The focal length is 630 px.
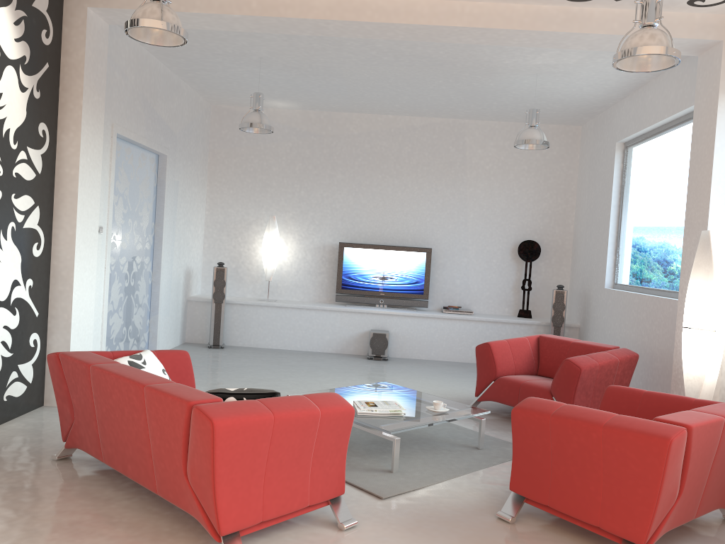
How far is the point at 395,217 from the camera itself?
369 inches

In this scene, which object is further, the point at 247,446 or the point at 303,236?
the point at 303,236

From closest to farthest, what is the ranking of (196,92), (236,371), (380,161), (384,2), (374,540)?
(374,540), (384,2), (236,371), (196,92), (380,161)

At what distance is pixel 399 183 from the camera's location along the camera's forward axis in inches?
368

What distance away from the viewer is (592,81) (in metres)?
6.96

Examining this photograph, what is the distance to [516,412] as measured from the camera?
3557 mm

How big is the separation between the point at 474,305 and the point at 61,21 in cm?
644

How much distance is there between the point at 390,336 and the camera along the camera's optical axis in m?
8.82

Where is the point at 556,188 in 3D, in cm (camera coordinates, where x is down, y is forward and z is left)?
(-123, 926, -286)

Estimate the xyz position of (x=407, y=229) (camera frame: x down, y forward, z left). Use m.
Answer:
(-0.63, 9.37, -0.67)

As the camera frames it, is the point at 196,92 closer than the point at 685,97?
No

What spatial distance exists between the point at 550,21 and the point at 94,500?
465 cm

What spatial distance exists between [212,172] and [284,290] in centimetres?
208

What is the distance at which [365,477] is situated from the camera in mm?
4027

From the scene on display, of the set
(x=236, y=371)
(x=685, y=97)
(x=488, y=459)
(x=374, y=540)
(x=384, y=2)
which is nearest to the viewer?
(x=374, y=540)

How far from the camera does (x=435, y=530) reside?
3355 millimetres

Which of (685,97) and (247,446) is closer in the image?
(247,446)

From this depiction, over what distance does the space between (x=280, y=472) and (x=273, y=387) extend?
348 cm

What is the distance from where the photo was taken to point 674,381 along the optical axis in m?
5.38

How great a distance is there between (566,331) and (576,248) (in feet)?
4.06

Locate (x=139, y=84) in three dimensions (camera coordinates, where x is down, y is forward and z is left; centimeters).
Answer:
(-201, 675, 240)

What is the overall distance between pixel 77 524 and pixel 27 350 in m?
2.26

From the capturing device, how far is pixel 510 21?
4999mm
